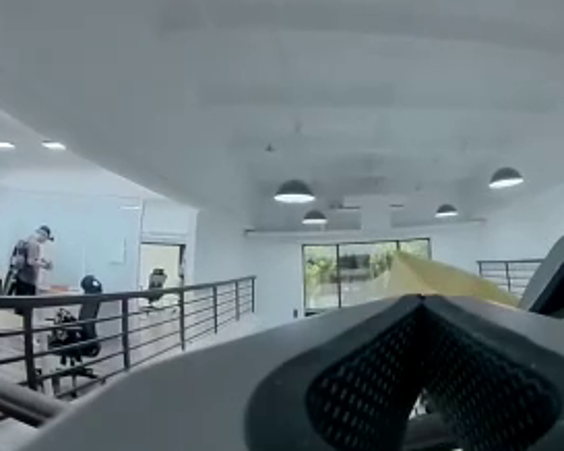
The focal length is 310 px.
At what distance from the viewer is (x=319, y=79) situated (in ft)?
11.616

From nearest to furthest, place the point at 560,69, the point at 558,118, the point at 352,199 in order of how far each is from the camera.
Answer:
the point at 560,69 < the point at 558,118 < the point at 352,199

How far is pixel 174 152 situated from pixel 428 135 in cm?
373.1

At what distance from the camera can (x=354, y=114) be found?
4.117 metres

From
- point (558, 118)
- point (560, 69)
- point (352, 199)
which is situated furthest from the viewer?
point (352, 199)

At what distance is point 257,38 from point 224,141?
2.334m

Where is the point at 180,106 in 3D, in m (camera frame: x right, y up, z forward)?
(-1.326, 1.393, 3.924)

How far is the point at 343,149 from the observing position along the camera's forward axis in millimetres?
5095

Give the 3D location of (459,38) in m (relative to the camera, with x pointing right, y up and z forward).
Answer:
(1.722, 1.925, 2.457)

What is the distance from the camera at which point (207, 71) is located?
11.878ft

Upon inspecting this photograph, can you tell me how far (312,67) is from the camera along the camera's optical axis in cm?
333.1

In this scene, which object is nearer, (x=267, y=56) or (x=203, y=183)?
(x=267, y=56)

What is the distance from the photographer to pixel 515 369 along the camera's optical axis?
58 mm

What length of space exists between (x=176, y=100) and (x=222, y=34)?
1.114 meters

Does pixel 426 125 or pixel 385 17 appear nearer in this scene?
pixel 385 17

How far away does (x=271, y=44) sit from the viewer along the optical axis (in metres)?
3.045

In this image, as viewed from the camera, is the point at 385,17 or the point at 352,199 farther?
the point at 352,199

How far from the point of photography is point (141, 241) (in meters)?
5.532

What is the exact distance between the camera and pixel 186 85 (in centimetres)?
384.1

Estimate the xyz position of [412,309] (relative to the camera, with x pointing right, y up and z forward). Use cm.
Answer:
(4.1, -3.0, 10.1)

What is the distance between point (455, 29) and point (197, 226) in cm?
477.7

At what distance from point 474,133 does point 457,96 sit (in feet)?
3.775

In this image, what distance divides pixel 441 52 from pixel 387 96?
3.414 ft
